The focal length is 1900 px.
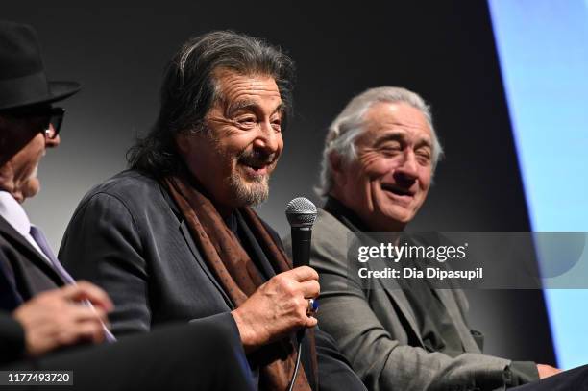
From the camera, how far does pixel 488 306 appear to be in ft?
25.6

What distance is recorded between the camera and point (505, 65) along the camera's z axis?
790cm

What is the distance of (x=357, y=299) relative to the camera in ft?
18.8

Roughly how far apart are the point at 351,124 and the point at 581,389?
7.87ft

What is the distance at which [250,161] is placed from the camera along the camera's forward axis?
4.93 metres

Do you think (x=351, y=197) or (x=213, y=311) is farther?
(x=351, y=197)

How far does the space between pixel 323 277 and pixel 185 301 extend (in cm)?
155

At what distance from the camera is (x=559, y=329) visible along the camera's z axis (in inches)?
306

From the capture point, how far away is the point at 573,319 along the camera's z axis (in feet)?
25.3

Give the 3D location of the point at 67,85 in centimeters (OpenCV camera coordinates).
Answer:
(-44, -21, 365)

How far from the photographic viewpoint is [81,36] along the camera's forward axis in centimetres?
641

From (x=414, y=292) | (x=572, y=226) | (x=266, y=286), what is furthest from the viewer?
(x=572, y=226)

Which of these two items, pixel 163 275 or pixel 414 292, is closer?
pixel 163 275

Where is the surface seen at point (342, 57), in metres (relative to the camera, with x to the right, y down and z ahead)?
(0.19, -0.54, 7.43)

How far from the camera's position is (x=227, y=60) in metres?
4.95

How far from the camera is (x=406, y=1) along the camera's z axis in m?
7.58

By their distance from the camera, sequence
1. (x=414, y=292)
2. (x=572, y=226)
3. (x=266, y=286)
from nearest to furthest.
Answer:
(x=266, y=286) < (x=414, y=292) < (x=572, y=226)

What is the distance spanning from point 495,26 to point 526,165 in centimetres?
59

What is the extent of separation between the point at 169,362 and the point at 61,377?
5.6 inches

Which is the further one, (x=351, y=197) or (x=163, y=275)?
(x=351, y=197)

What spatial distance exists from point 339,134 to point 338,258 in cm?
85

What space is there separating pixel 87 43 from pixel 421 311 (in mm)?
1462

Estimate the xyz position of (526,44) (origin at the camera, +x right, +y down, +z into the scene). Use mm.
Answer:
(979, -636, 8000)
